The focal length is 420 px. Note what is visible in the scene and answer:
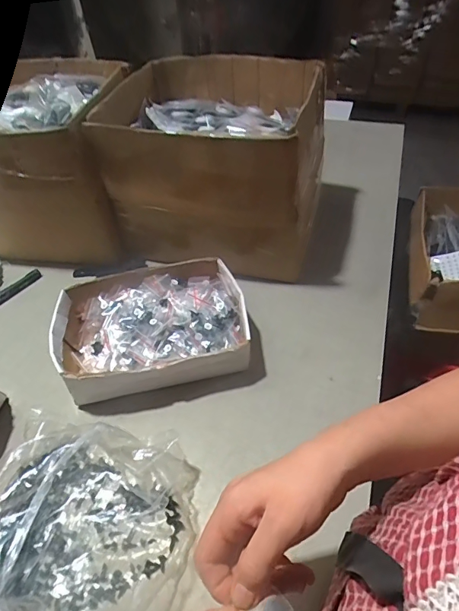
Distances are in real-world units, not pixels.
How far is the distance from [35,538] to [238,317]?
345mm

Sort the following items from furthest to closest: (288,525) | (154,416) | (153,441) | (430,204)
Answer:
(430,204) → (154,416) → (153,441) → (288,525)

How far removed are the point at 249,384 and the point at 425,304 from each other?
1.516 feet

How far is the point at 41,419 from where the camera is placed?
50.1 cm

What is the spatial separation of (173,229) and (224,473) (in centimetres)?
41.2

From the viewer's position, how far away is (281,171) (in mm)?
549

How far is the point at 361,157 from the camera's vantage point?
1.254 m

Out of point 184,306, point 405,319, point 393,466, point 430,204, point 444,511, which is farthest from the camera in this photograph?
point 430,204

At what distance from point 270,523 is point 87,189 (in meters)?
0.557

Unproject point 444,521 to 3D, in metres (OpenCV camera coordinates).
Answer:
(0.112, 0.113, 0.220)

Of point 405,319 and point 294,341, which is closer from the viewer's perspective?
point 294,341

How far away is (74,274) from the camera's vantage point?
74.9 centimetres

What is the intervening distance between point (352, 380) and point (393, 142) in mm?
858

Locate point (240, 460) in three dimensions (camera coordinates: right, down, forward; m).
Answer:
(0.013, 0.181, 0.493)

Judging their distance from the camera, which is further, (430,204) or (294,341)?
(430,204)

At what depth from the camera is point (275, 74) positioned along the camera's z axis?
79.3cm

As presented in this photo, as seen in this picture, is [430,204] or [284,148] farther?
[430,204]

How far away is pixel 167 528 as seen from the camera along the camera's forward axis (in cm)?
44.5

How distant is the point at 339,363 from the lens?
57.3 cm

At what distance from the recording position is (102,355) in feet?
1.928

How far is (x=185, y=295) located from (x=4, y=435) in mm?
295

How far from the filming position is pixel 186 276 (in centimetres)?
63.8

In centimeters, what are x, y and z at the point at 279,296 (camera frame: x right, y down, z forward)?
(7.7, -1.3, 65.1)
